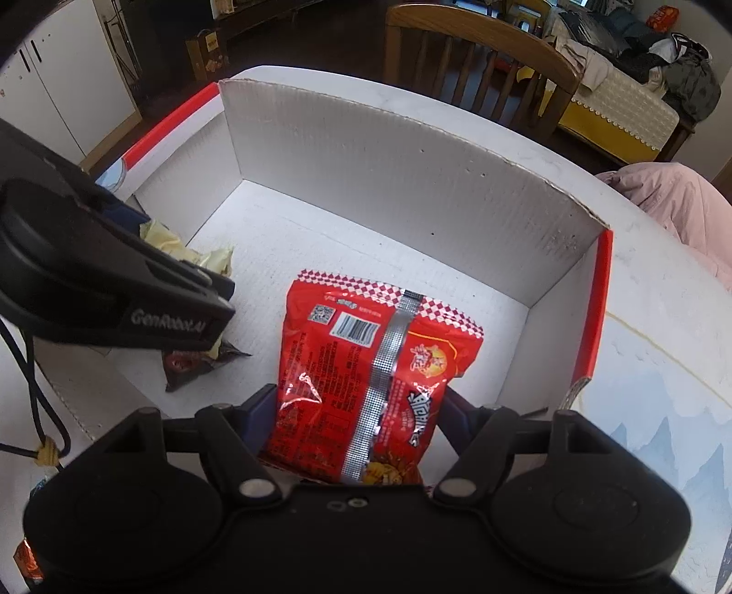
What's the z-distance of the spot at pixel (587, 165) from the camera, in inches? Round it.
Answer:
approx. 53 inches
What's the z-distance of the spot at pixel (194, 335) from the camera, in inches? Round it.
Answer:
approx. 4 inches
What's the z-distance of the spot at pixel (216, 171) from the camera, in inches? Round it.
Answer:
approx. 10 inches
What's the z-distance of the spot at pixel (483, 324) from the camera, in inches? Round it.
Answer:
approx. 9 inches
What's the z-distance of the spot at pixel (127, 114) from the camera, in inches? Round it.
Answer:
approx. 54 inches
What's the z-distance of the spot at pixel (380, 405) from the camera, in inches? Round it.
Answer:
approx. 5 inches
